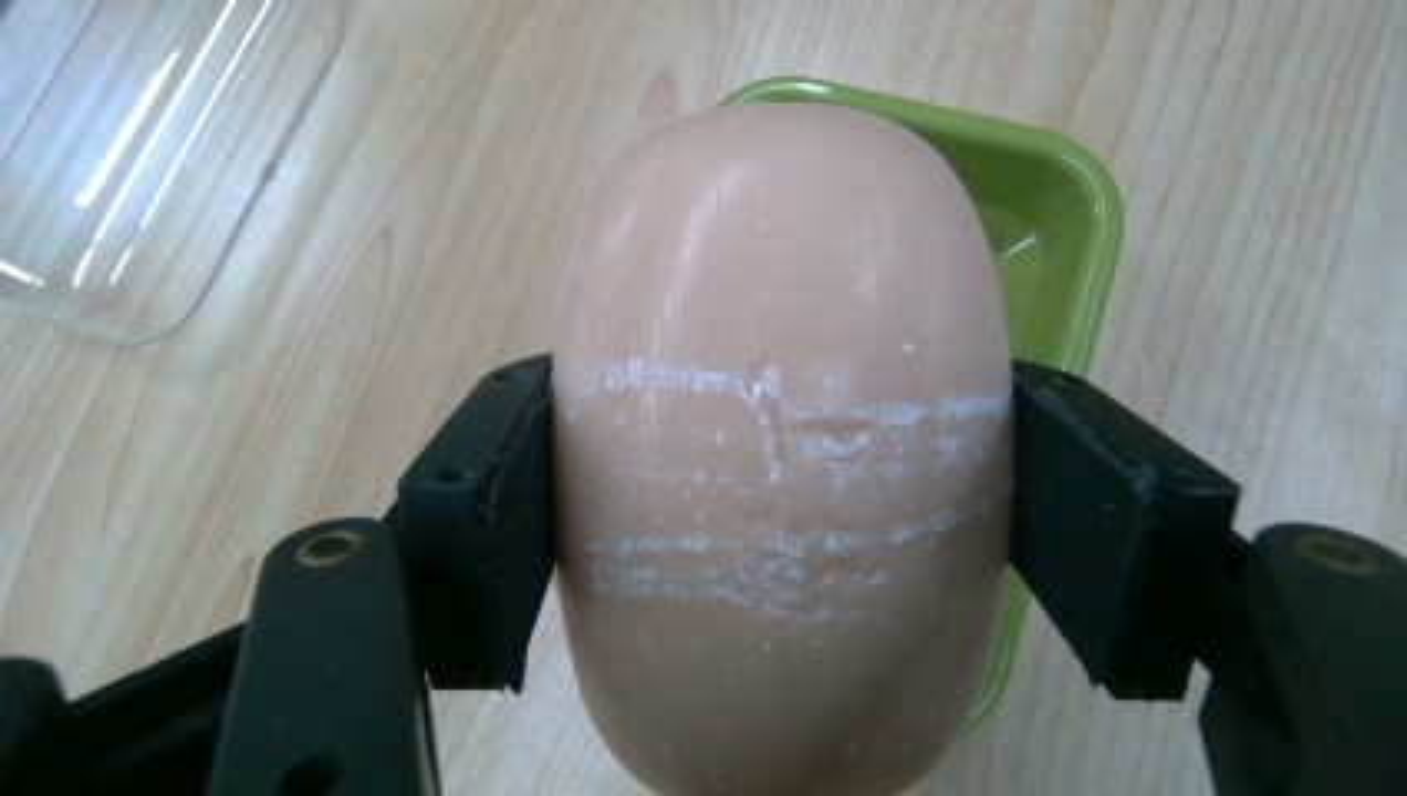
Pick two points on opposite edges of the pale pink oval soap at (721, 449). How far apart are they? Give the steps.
True size ≈ 5.3 cm
Edges: (555, 449), (1010, 449)
Size in pixels = 1010 - 555 = 455 px
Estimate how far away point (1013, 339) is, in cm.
17.1
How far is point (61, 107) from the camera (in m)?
0.239
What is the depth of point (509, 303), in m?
0.201
